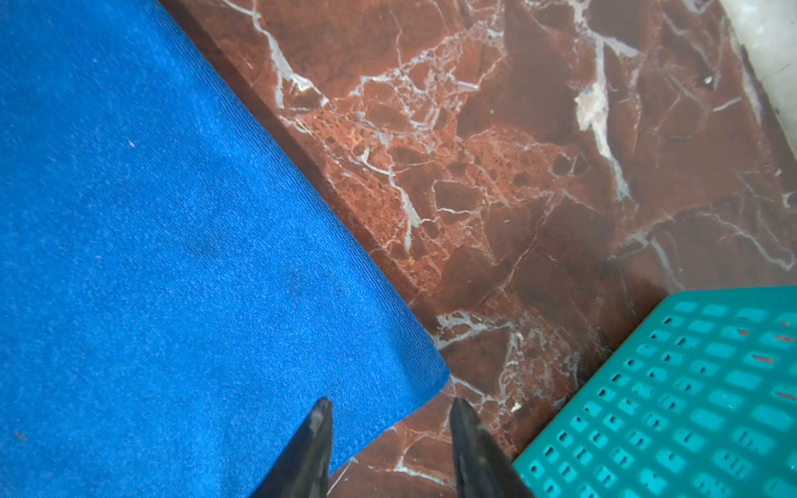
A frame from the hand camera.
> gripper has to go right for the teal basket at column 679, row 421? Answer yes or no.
yes
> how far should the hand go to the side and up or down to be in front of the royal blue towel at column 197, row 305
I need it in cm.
8.7 to the left, 0.8 up
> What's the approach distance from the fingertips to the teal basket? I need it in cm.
1.1
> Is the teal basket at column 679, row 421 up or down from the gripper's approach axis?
down
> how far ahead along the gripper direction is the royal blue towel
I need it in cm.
4.5
